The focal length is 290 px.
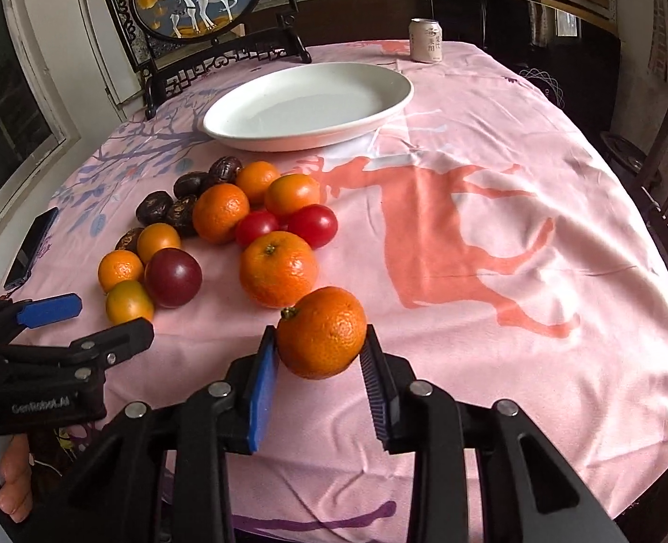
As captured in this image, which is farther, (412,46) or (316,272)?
(412,46)

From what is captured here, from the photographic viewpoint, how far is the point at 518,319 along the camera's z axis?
0.139 m

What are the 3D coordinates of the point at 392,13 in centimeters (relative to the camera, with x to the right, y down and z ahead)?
(25.9, -105.4, 83.7)

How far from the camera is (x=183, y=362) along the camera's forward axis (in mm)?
149

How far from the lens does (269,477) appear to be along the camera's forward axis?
110 mm

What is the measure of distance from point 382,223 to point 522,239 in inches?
4.05

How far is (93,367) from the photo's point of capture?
0.082m

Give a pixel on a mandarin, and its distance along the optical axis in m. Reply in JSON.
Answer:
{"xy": [320, 332], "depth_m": 0.100}

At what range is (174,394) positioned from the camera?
13.6 cm

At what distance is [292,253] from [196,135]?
315mm

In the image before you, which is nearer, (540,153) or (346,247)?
(346,247)

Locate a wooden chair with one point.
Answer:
[653, 151]

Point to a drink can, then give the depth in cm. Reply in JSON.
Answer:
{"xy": [426, 41], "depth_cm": 40.1}

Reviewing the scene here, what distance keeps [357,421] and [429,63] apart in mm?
594

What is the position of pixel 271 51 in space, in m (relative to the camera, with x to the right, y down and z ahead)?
(-0.144, -0.519, 0.538)

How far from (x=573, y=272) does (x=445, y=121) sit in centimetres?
21.5

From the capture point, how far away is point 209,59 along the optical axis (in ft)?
1.661

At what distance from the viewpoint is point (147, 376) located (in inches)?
5.64

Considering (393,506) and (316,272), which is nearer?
(393,506)

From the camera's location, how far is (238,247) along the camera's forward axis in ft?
0.676
